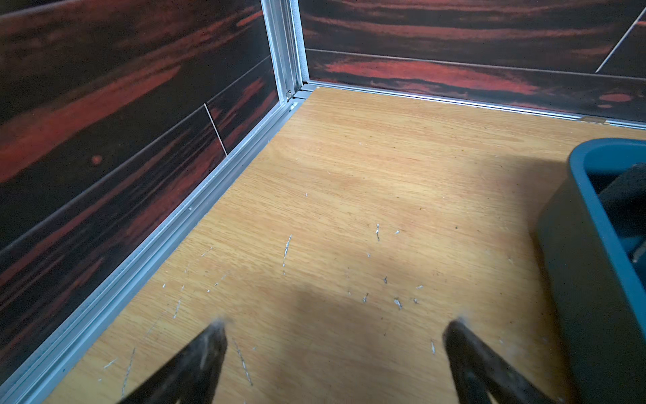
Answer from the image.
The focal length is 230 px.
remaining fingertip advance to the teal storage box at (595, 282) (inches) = 1.4
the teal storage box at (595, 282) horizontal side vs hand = right
